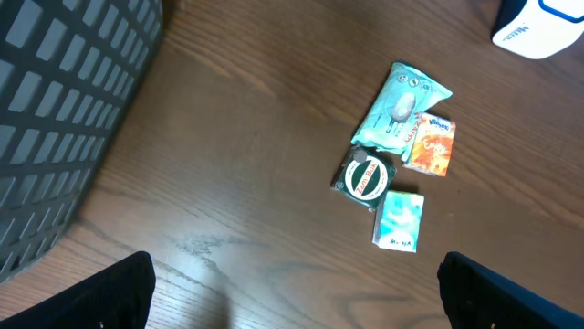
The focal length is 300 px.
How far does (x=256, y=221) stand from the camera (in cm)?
38.6

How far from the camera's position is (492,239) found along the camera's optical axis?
0.423 m

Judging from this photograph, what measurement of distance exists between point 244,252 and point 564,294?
474 millimetres

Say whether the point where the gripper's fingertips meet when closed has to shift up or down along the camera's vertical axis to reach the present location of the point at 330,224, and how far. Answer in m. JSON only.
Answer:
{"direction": "down", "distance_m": 0.045}

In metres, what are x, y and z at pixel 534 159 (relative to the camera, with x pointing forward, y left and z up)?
(0.433, -0.354, 0.009)

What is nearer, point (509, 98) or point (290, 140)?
point (290, 140)

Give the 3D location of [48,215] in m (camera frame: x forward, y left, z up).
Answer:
(0.281, 0.236, -0.048)

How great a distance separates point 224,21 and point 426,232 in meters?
0.395

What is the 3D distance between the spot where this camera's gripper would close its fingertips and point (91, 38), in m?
0.237

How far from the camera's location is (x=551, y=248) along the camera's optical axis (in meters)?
0.434

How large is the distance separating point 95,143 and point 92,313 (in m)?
0.293

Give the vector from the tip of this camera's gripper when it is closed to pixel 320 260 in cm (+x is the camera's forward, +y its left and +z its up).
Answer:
(30.0, -3.6, -9.2)

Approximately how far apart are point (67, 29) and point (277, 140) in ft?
0.792

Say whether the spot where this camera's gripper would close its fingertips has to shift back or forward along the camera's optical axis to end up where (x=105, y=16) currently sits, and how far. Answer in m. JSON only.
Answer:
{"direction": "forward", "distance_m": 0.132}

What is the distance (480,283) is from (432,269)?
0.386 metres

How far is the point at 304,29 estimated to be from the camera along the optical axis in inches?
15.62

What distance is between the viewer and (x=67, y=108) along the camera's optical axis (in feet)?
0.761

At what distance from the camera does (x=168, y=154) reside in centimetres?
37.5

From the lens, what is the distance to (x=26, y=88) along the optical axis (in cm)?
18.2

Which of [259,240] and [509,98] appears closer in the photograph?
[259,240]

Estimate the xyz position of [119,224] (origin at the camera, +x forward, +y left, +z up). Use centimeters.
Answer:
(36.7, 21.9, -7.3)

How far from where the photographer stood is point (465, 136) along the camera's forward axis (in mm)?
421

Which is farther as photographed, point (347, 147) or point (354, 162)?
point (347, 147)

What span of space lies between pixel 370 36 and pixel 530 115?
0.267 m

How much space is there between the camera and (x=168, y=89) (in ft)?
1.233
